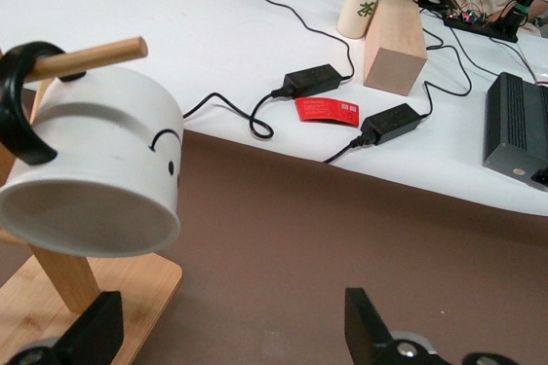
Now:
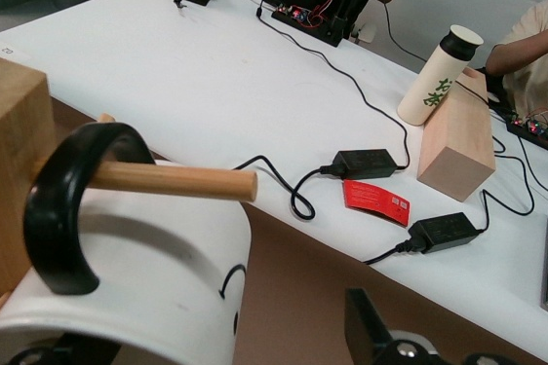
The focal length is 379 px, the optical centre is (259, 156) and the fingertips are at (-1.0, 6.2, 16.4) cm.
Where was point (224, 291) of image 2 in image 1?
[154, 146]
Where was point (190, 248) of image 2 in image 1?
[121, 114]
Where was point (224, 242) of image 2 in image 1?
[150, 108]
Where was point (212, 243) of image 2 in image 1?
[139, 109]
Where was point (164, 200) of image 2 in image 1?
[97, 84]
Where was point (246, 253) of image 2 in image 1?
[176, 123]
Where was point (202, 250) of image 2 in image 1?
[131, 114]
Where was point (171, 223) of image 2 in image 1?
[104, 99]
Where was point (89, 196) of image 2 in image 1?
[44, 97]
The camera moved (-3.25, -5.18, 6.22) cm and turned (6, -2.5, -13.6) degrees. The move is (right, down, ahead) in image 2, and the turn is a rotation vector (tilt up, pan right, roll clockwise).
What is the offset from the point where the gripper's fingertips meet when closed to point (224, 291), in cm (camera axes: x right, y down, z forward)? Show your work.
In image 1: (154, 146)
Lens distortion: small
Without the rotation = (154, 146) rotated by (-6, 2.5, 13.6) degrees = (172, 163)
Disparity in y = 163 - 291 = -128 px
Pixels from centre = 163 - 156 = 7 px
Depth = (focal length * move down - pixels from centre * move ahead) / disparity = (379 * (-5.18) - 7 * 6.22) / (-128) = (-1963.22 - 43.54) / (-128) = -2006.76 / (-128) = 15.7 cm
Right of the camera = (x - centre x) * depth / focal length = (224 - 259) * 15.7 / 379 = -1.4 cm
Down from the camera = (y - centre y) * depth / focal length = (291 - 156) * 15.7 / 379 = 5.6 cm
Offset = (right, down, depth) - fingertips = (-1.4, 5.6, 15.7) - (-1.0, 6.2, 16.4) = (-0.4, -0.6, -0.7) cm
Would closing now pinch that exact spot? yes
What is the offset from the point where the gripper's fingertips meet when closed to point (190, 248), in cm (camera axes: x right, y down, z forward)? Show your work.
In image 1: (121, 114)
Lens distortion: small
Without the rotation = (121, 114) rotated by (-6, 2.5, 13.6) degrees = (149, 125)
Disparity in y = 125 - 248 = -123 px
Pixels from centre = 125 - 156 = -31 px
Depth = (focal length * move down - pixels from centre * move ahead) / disparity = (379 * (-5.18) - (-31) * 6.22) / (-123) = (-1963.22 - (-192.82)) / (-123) = -1770.4 / (-123) = 14.4 cm
Right of the camera = (x - centre x) * depth / focal length = (190 - 259) * 14.4 / 379 = -2.6 cm
Down from the camera = (y - centre y) * depth / focal length = (248 - 156) * 14.4 / 379 = 3.5 cm
Offset = (right, down, depth) - fingertips = (-2.6, 3.5, 14.4) - (-1.0, 6.2, 16.4) = (-1.6, -2.7, -2.0) cm
Would closing now pinch that exact spot? no
